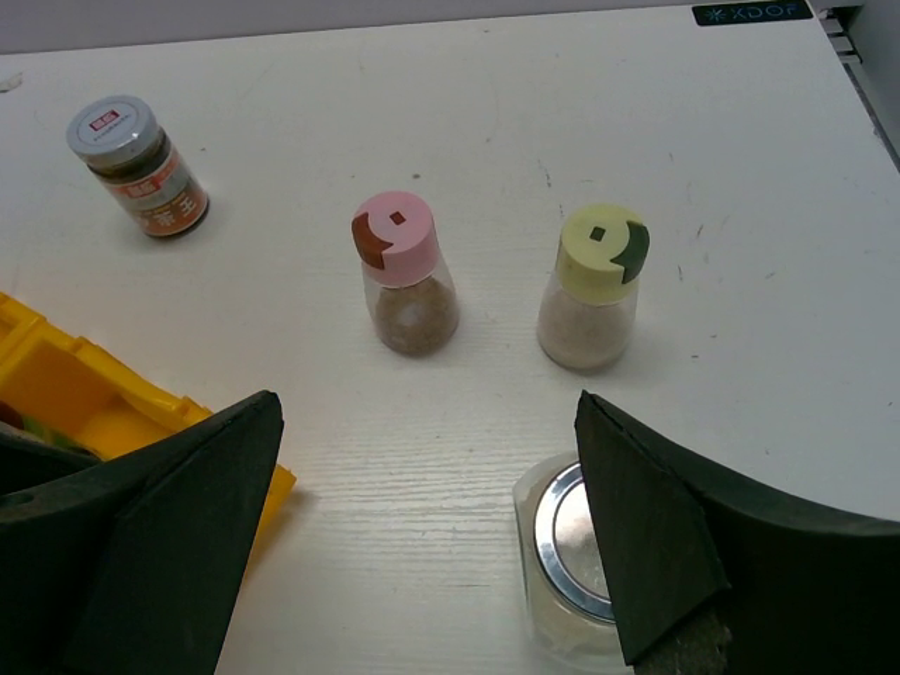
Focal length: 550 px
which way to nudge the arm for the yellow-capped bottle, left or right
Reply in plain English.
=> Right, judging by the image.
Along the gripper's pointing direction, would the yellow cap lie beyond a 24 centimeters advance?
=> nope
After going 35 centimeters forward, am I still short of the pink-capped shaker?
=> nope
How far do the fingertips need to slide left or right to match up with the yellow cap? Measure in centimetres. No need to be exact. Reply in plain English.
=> From here, 9 centimeters right.
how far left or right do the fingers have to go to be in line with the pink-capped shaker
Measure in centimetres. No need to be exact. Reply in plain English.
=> Should be 2 centimeters left.
